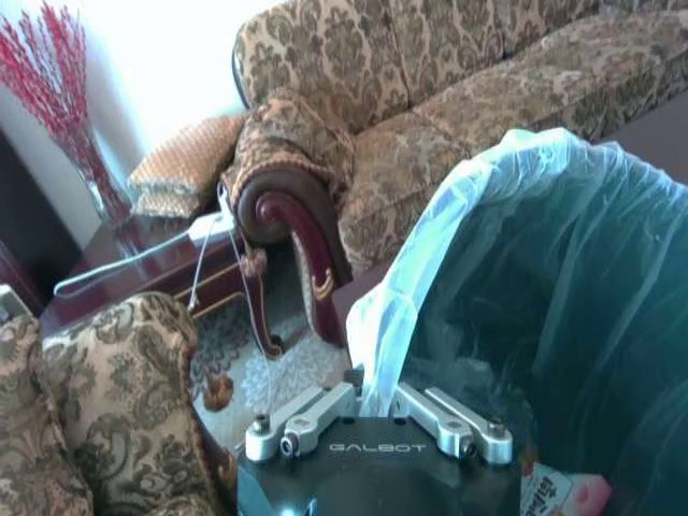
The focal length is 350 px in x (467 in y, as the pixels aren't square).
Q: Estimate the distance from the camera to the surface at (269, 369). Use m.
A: 1.54 metres
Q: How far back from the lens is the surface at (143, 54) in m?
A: 1.71 metres
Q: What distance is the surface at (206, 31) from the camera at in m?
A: 1.74 metres
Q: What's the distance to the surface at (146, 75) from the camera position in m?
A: 1.74 metres
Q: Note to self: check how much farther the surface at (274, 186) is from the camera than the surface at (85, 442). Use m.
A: 0.50 metres
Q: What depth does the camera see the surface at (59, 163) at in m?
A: 1.81 metres
